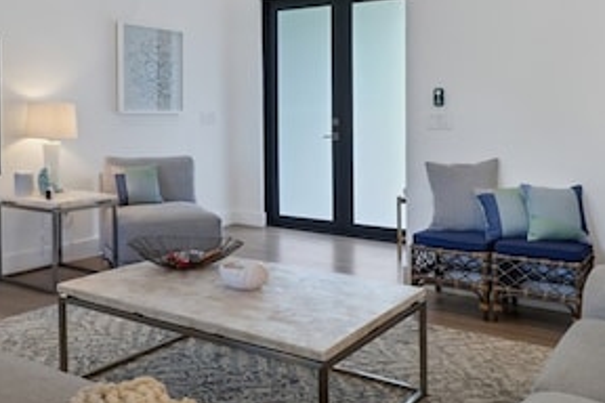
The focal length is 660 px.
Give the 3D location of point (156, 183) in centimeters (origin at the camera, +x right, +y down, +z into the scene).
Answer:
(-117, -15, 523)

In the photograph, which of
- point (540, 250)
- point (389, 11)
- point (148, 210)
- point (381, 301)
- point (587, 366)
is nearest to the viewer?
point (587, 366)

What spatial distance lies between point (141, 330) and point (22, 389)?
1.70 metres

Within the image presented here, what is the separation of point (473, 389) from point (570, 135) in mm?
1839

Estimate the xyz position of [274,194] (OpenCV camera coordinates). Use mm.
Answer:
(-300, -87, 6790)

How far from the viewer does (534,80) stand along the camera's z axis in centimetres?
405

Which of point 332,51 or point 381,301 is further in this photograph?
point 332,51

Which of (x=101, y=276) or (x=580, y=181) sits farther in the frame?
(x=580, y=181)

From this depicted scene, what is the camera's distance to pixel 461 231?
13.4 ft

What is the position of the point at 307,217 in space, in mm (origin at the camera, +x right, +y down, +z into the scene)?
(42, 144, 6619)

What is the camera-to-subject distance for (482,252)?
3.80 meters

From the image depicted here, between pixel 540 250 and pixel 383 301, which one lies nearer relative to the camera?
pixel 383 301

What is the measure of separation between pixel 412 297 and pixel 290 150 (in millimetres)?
4167

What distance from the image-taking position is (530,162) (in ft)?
13.5

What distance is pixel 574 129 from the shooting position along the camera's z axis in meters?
3.96

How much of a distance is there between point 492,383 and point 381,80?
360cm

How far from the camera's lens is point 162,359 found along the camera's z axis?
122 inches

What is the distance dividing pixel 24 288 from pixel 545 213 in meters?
3.25

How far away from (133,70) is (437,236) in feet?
9.85

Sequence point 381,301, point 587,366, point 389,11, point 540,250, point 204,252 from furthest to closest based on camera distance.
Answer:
point 389,11 > point 540,250 > point 204,252 > point 381,301 > point 587,366

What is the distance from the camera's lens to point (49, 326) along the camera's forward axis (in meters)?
3.53

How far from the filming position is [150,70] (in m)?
5.68

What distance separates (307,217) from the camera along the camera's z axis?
6.62m
